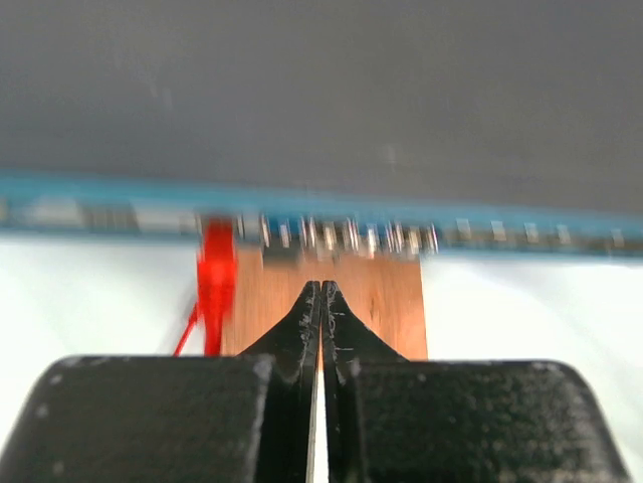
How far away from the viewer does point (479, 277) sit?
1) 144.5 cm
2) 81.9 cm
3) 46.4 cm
3) 46.4 cm

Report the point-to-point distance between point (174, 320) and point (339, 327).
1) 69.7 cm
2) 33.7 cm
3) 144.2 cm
2) 33.7 cm

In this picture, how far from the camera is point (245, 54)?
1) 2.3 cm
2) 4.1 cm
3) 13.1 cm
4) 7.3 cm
3) 13.1 cm

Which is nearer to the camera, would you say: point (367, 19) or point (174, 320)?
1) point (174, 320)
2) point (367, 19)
2) point (367, 19)

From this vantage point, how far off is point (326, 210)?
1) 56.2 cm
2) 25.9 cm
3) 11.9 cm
3) 11.9 cm

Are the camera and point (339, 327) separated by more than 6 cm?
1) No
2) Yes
2) Yes

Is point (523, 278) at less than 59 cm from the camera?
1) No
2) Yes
2) Yes

